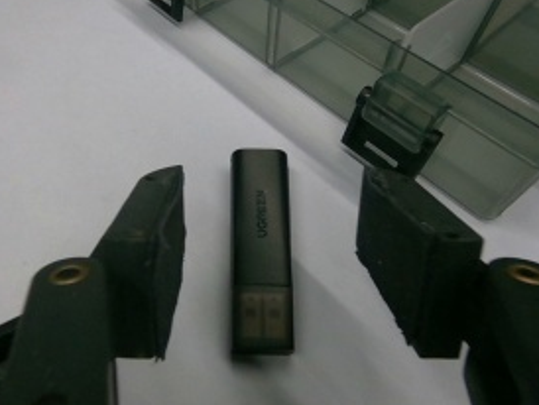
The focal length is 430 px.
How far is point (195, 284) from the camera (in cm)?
12.1
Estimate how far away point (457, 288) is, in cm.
6.8
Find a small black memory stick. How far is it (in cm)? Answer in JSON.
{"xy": [260, 252], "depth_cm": 11.7}
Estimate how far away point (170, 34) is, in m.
0.186
